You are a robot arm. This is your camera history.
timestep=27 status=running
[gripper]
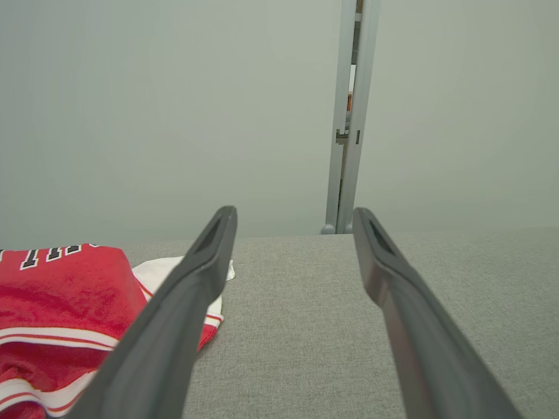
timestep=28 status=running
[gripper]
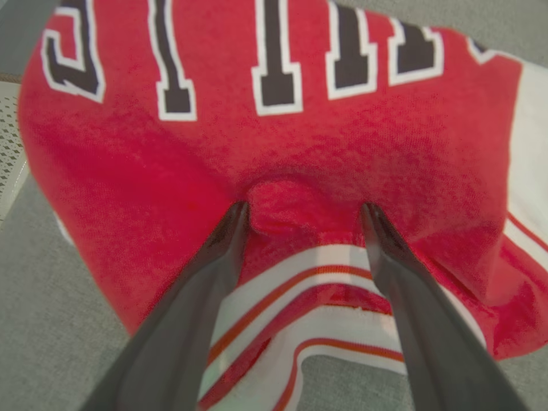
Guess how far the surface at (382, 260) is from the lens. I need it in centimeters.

7.9 cm

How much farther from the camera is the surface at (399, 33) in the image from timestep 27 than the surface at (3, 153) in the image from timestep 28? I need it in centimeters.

12.8 cm

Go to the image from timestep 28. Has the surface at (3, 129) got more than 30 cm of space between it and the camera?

yes

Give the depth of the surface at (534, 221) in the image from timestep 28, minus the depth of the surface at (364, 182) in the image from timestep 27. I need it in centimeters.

-63.4 cm

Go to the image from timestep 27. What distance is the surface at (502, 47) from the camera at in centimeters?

65.0 cm

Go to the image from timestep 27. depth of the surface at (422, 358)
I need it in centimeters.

5.8 cm

